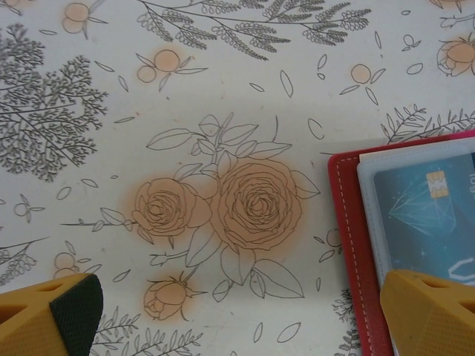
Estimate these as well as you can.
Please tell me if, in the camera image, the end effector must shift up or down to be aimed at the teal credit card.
Up
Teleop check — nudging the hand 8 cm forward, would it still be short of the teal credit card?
Nope
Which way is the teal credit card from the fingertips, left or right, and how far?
Right: 7.9 cm
